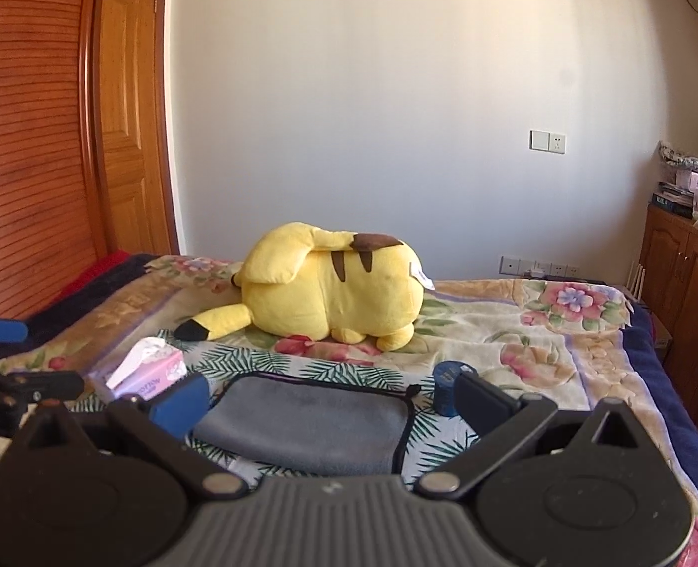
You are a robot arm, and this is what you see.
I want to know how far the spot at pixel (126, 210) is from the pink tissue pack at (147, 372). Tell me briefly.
Just about 1.35 m.
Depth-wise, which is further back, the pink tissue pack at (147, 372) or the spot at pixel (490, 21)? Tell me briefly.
The spot at pixel (490, 21) is the farther one.
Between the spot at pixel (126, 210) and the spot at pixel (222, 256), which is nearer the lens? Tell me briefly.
The spot at pixel (126, 210), it seems.
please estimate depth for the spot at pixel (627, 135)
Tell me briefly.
It's 1.21 m away.
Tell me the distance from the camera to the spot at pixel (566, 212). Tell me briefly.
About 1.43 m.
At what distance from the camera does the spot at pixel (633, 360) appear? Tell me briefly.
Close to 0.62 m.
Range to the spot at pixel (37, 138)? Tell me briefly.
I'd estimate 0.61 m.
